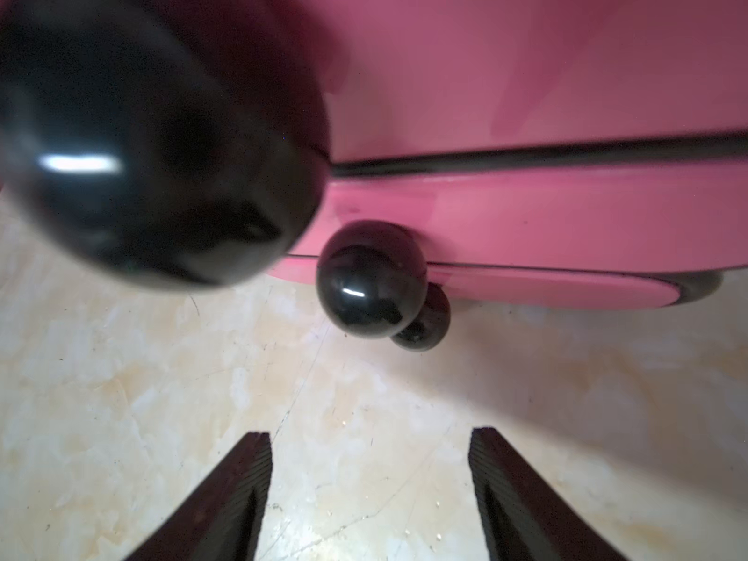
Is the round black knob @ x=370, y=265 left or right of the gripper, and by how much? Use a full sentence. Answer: For the fingers to line up with the round black knob @ x=370, y=265, the hand should shift 0.1 cm to the right.
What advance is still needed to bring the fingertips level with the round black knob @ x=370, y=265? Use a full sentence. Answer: The approach depth from the fingertips to the round black knob @ x=370, y=265 is about 1.4 cm.
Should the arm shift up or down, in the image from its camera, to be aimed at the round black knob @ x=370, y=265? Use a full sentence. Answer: Per the wrist feed, pointing the jaws at the round black knob @ x=370, y=265 needs a move up.
